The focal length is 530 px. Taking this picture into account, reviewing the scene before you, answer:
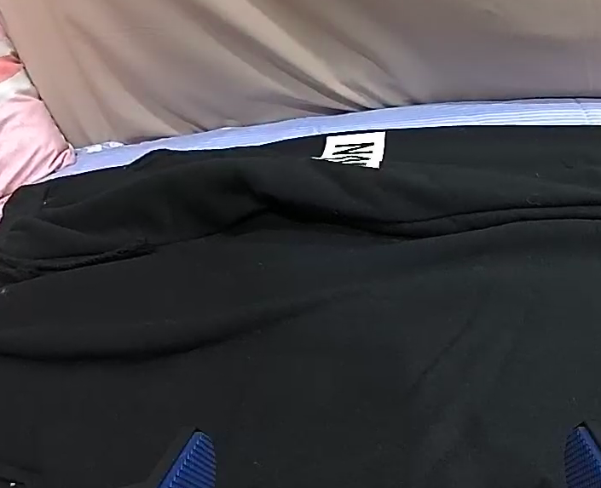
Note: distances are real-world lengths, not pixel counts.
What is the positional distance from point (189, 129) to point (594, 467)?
59.0 centimetres

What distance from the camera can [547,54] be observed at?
423 mm

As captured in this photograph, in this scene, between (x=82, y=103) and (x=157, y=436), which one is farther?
(x=82, y=103)

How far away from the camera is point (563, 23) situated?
15.40 inches

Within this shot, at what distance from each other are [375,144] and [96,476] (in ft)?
1.16

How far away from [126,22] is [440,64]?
0.34 m

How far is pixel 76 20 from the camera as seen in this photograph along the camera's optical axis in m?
0.53

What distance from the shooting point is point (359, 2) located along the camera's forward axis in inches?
17.27

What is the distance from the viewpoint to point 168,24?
509 millimetres

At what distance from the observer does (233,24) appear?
1.619 feet

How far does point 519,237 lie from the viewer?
0.826 feet

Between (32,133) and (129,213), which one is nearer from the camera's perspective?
(129,213)

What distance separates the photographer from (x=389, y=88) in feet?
1.69

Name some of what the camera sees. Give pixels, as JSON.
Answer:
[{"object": "white label", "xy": [352, 151]}, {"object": "black pants", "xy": [390, 353]}]

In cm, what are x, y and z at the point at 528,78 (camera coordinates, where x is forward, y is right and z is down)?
(45.4, 21.3, -16.4)

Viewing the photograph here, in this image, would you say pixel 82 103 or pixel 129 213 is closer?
pixel 129 213

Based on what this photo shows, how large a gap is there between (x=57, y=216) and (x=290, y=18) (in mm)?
286

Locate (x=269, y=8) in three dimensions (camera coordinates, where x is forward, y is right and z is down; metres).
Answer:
(0.472, -0.036, -0.227)
